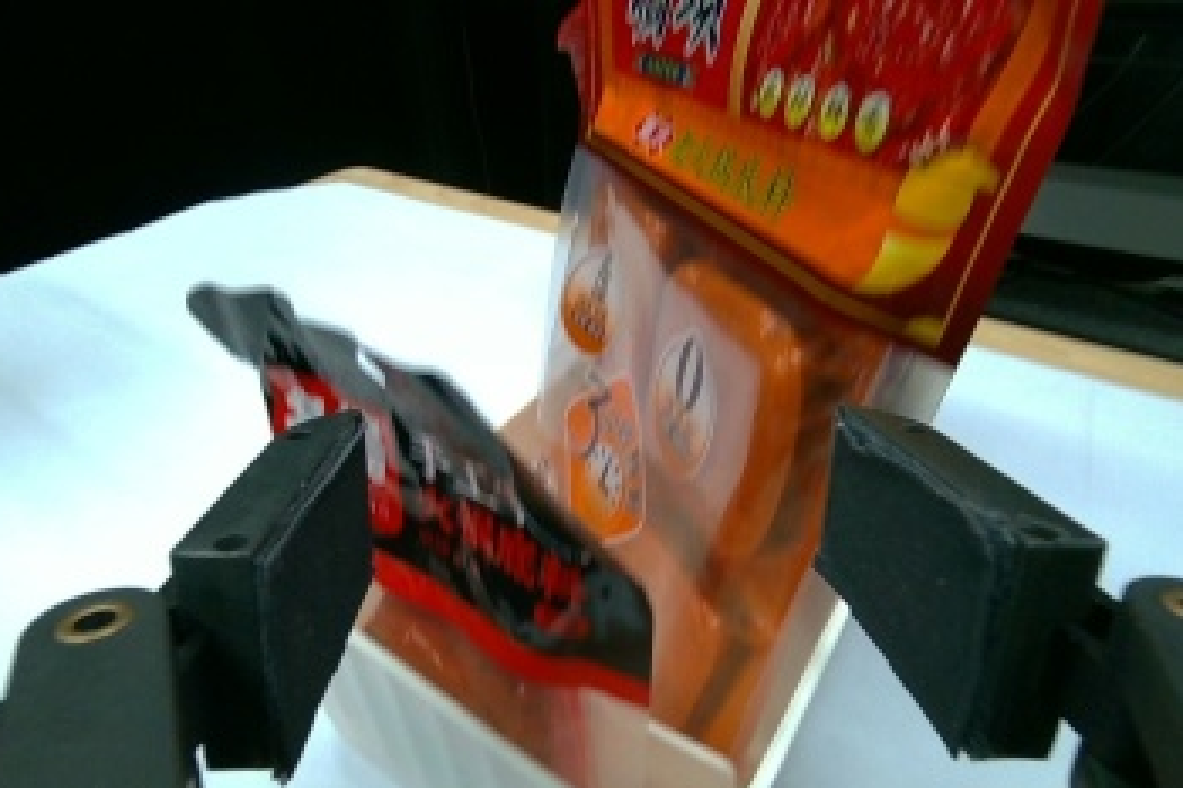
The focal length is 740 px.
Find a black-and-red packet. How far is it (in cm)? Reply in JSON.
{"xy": [447, 508], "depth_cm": 14.7}
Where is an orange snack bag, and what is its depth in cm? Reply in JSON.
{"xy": [768, 218], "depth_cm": 15.7}
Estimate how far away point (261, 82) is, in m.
1.323
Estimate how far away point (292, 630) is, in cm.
7.1
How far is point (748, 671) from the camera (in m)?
0.173
